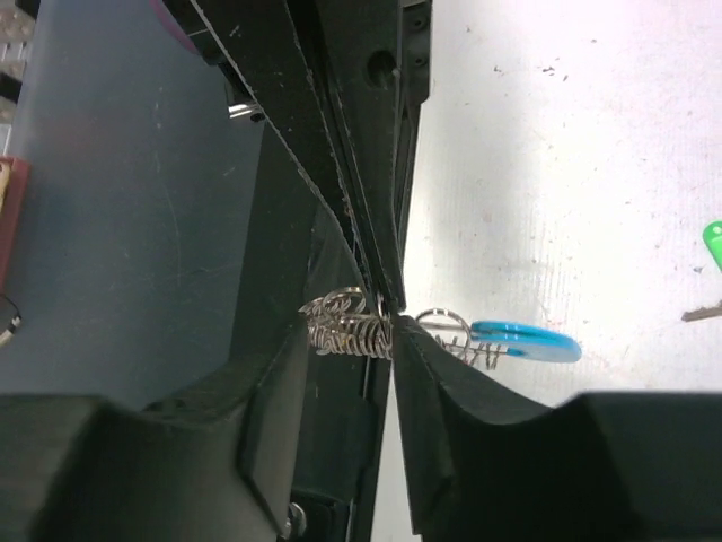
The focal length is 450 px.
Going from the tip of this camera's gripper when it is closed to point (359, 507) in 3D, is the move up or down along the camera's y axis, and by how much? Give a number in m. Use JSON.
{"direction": "down", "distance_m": 0.181}

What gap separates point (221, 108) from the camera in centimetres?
47.1

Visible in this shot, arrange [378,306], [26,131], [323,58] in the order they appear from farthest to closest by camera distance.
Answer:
[26,131] > [378,306] > [323,58]

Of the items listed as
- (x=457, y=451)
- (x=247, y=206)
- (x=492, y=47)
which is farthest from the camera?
(x=247, y=206)

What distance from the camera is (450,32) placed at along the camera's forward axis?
0.41m

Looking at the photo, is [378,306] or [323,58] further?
[378,306]

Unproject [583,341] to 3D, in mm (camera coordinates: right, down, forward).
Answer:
(172, 55, 338)

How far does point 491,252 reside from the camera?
14.53 inches

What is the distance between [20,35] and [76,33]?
94 millimetres

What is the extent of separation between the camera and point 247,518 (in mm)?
72

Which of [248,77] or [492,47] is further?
[492,47]

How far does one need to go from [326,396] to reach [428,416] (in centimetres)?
31.8

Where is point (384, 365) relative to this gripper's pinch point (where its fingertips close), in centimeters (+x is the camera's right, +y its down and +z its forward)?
(2.5, 6.4, 23.4)

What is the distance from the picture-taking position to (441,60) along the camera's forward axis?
0.41 meters

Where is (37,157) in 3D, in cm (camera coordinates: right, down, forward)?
(-39.7, -13.8, 54.3)

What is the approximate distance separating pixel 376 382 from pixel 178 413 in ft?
1.07

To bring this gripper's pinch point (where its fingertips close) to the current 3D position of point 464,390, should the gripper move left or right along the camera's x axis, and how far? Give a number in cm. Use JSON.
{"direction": "right", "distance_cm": 2.3}

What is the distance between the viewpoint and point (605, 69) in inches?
14.34

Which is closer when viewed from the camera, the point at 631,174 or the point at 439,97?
the point at 631,174

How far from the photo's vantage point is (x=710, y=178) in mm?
330

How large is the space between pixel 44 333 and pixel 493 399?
1.859 ft

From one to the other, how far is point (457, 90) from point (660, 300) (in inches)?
9.46

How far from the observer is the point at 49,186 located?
0.53 meters

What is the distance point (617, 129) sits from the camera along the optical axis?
13.95 inches

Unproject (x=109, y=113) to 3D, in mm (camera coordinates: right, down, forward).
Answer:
(-294, -184, 520)

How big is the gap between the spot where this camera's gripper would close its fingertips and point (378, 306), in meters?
0.01

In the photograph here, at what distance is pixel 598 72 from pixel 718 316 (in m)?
0.21
